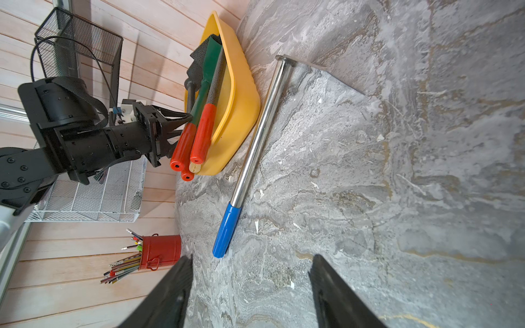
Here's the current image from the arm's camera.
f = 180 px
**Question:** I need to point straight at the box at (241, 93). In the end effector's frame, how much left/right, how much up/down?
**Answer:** Left by 2.0 centimetres, up by 4.6 centimetres

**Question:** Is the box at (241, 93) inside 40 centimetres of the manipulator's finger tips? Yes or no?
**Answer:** Yes

